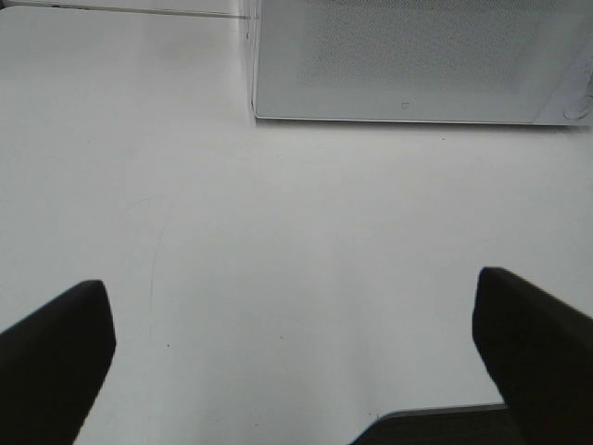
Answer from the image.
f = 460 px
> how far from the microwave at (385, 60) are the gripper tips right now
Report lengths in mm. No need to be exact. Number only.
397
